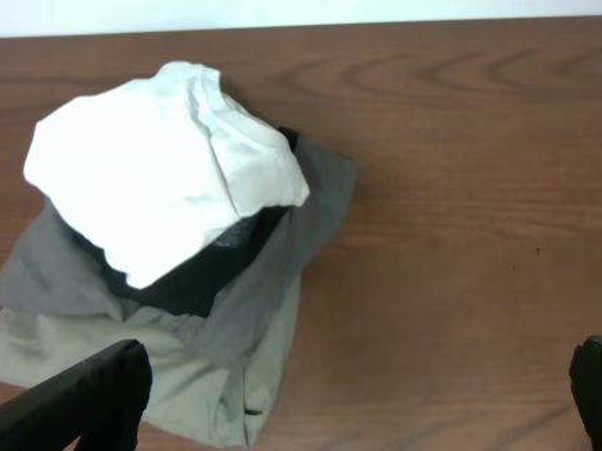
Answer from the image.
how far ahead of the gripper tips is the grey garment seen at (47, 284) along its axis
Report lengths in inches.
10.3

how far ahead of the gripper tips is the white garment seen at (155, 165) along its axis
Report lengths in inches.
11.0

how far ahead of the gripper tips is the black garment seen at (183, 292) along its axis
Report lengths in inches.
9.4

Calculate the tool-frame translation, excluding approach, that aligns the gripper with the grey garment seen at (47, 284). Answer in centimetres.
29.0 left / 17.5 down

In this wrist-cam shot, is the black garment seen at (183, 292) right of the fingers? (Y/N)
N

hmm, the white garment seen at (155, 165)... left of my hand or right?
left

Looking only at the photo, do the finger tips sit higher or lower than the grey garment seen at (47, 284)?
lower

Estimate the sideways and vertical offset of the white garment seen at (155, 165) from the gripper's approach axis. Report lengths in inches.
6.8 left / 2.5 down

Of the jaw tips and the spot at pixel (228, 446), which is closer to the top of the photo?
the jaw tips

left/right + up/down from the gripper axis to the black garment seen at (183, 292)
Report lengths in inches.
6.1 left / 6.5 down

